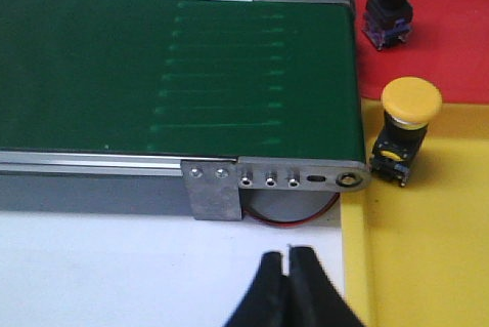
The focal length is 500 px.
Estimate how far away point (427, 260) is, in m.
0.335
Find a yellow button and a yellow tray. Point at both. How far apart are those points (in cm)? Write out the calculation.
Yellow button: at (410, 98), depth: about 31.8 cm
Yellow tray: at (481, 264), depth: about 33.4 cm
Offset across the image: about 11.9 cm
Depth offset = 33.4 - 31.8 = 1.6 cm
Distance = sqrt(offset across the image^2 + depth offset^2) = sqrt(11.9^2 + 1.6^2) = 12.0 cm
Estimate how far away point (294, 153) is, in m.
0.301
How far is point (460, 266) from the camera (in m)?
0.333
